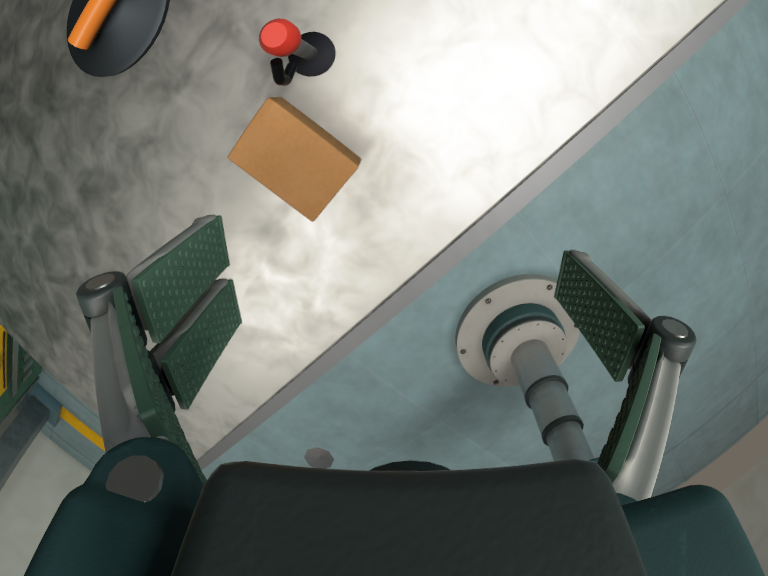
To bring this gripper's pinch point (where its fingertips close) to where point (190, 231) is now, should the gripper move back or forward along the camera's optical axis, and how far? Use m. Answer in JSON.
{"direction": "back", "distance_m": 0.034}

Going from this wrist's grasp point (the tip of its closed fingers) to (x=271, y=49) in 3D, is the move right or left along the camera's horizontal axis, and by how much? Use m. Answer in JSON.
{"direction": "left", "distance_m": 0.088}

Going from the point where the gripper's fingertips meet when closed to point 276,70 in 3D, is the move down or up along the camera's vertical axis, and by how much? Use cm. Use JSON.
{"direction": "up", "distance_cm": 16.1}

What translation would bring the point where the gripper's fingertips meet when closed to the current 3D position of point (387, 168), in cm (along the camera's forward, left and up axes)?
(23.5, 0.2, 12.9)

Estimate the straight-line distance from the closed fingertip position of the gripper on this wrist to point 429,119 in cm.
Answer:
27.7

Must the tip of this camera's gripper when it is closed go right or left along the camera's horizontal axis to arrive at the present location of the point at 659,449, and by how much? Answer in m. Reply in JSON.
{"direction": "right", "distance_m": 0.064}

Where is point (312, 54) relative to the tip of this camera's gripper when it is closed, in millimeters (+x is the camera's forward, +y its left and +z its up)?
(144, 77, 227)

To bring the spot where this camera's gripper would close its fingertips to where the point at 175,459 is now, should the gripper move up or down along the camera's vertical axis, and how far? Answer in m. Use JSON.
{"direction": "down", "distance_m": 0.034}

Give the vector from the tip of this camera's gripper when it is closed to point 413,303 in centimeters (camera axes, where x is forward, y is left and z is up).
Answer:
(128.1, -11.0, -6.8)

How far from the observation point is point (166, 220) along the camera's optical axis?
1.445 feet

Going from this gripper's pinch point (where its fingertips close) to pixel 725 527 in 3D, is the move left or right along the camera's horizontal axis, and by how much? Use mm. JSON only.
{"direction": "right", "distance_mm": 43}

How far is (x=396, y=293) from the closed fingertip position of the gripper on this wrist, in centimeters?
31.5

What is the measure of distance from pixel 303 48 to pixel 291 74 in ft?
0.101

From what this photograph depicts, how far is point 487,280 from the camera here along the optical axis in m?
1.402

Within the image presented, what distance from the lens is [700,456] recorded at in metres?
2.205

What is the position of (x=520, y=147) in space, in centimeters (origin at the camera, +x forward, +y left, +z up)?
(39.4, -15.9, 16.4)

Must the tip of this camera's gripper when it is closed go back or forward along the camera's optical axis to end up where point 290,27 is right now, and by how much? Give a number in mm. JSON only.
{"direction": "forward", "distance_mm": 46}

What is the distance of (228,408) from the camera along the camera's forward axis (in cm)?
61.2

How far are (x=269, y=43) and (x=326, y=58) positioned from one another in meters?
0.138

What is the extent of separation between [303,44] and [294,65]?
0.022 m
